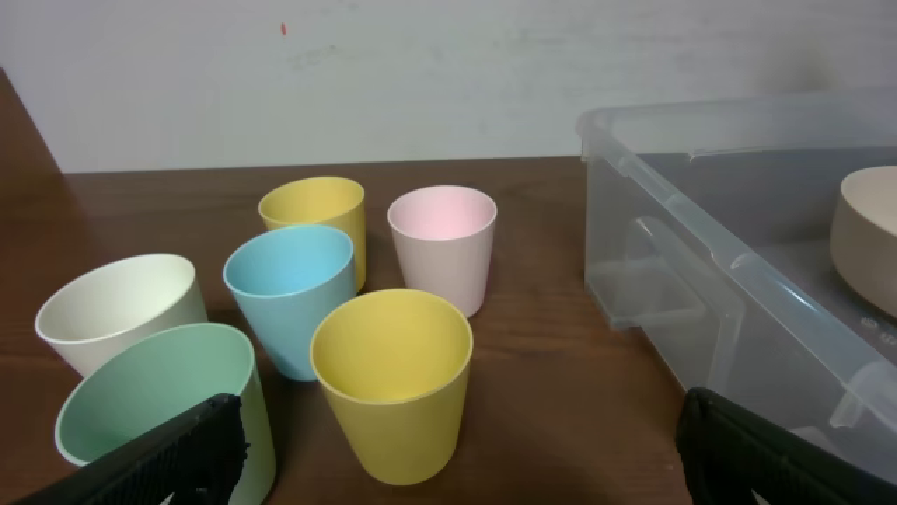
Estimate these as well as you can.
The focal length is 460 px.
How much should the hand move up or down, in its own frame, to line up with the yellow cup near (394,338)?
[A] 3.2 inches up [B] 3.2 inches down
B
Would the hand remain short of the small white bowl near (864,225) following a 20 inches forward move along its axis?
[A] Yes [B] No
B
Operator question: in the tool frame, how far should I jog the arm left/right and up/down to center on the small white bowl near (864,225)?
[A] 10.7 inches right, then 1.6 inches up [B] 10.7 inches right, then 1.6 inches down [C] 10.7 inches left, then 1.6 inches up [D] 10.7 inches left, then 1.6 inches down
B
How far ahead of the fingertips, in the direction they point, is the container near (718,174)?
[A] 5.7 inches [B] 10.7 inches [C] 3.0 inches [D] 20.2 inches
B
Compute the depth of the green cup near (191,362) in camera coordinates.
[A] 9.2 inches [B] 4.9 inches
A
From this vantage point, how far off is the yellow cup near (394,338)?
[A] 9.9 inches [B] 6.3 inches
A
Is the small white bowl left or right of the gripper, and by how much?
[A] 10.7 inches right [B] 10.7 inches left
A
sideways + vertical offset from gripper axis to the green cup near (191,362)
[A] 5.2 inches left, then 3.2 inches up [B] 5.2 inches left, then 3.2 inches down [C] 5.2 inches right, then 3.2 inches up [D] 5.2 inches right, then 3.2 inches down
B
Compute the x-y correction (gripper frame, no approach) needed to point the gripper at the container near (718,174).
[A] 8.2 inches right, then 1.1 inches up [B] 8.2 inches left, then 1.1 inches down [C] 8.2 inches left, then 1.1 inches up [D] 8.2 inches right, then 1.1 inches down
D
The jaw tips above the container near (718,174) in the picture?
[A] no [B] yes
A
